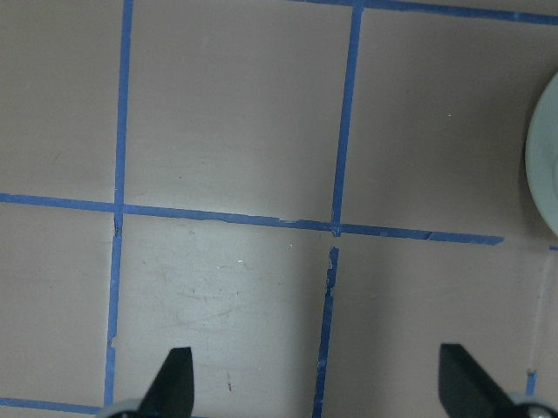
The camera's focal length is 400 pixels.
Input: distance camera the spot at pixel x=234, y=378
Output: 464 millimetres
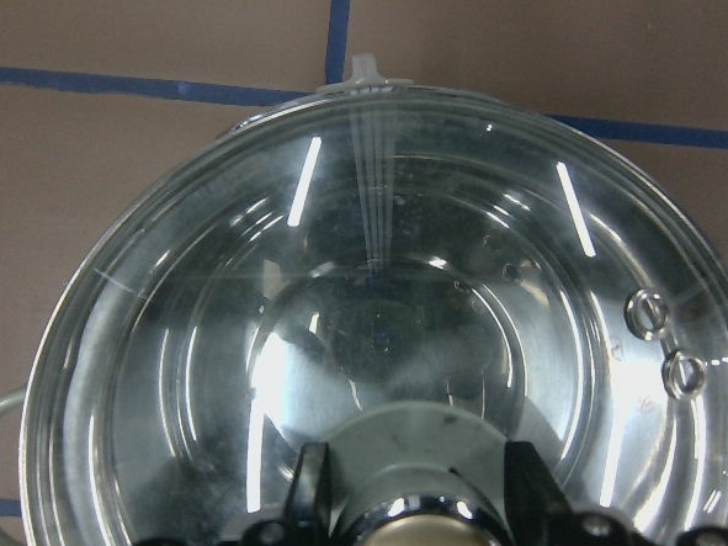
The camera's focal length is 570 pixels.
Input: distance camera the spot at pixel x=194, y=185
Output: 175 millimetres
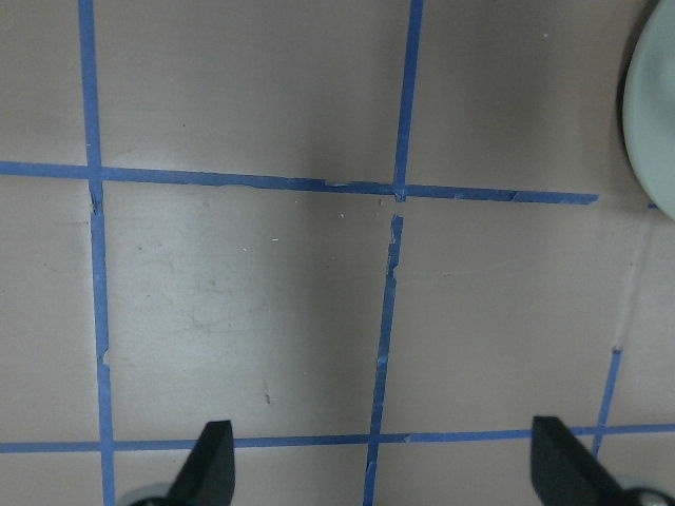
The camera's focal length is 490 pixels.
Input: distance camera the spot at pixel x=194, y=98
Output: 370 millimetres
